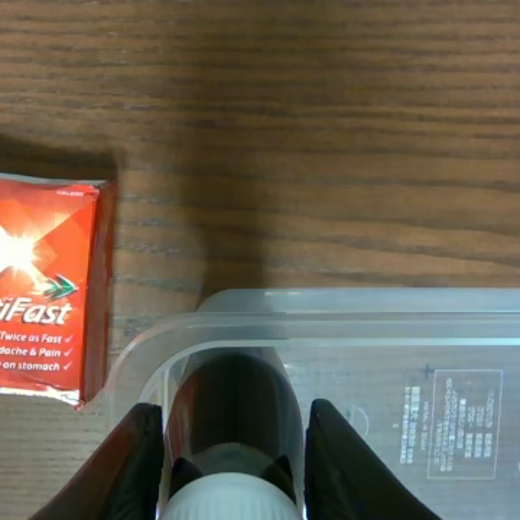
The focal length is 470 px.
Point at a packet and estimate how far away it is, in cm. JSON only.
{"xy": [9, 231], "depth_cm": 15.9}
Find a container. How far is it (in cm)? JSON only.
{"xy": [500, 387], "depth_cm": 20.0}
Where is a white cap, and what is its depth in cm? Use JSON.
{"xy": [227, 496], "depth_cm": 7.1}
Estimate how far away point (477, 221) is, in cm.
19.2
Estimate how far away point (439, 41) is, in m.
0.19
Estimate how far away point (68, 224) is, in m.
0.16
